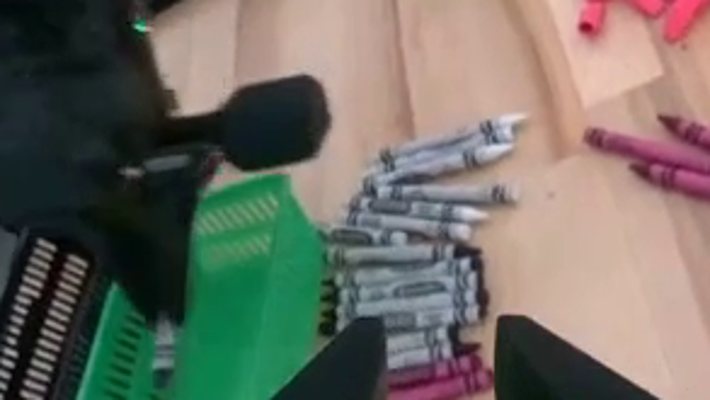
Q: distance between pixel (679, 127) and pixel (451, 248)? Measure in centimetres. Roughly 11.9 centimetres.
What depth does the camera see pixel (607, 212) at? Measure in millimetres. About 356 millimetres from the camera.
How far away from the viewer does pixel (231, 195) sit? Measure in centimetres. About 42.0 centimetres from the camera.
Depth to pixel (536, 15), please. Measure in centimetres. The camera is 44.9 centimetres from pixel (536, 15).
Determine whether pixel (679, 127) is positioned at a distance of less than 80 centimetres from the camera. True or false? True.
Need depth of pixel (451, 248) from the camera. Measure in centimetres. About 38.4 centimetres from the camera.
